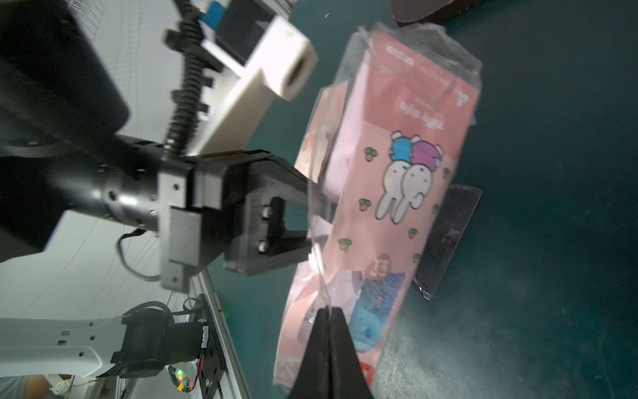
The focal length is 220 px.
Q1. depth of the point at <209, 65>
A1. About 0.119 meters

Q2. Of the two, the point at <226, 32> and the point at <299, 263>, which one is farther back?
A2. The point at <299, 263>

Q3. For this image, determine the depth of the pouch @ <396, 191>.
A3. About 0.121 meters

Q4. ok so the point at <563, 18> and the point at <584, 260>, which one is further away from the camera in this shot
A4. The point at <563, 18>

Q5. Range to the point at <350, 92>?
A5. About 0.113 meters

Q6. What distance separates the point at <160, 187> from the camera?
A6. About 0.104 meters

